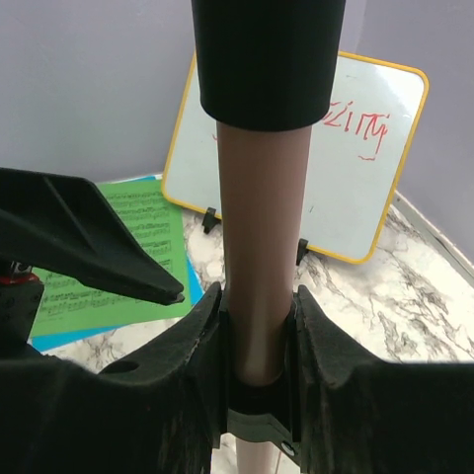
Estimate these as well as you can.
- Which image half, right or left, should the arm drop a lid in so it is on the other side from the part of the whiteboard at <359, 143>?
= left
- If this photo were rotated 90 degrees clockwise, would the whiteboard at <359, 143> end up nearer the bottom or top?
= bottom
